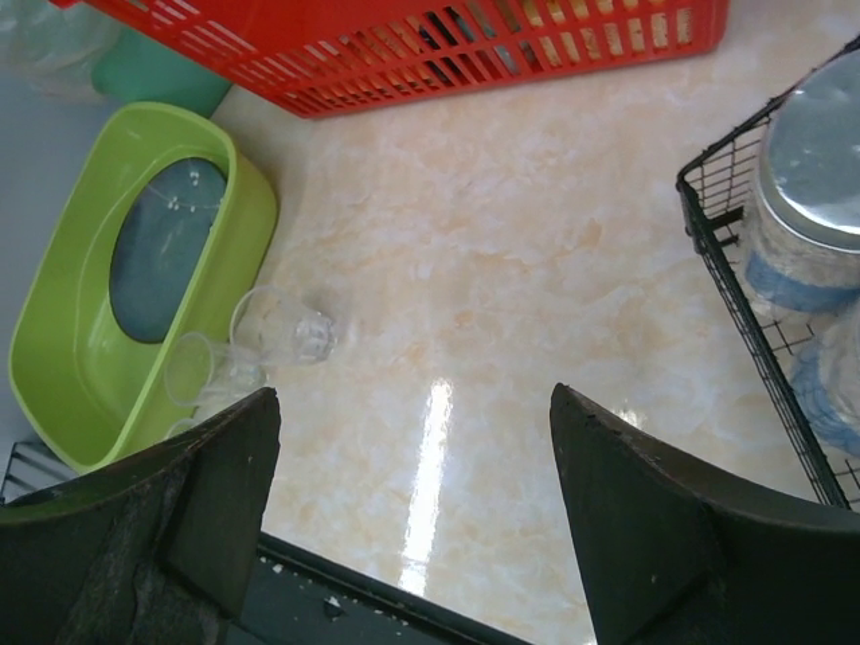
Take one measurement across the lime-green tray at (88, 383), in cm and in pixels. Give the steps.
Actual span ≈ 35.2 cm
Edges: (61, 458), (213, 125)
Apparent span = √((213 − 61)² + (458 − 125)²) = 366 px
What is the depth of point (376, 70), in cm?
41.9
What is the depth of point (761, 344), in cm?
21.1
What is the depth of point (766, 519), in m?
0.062
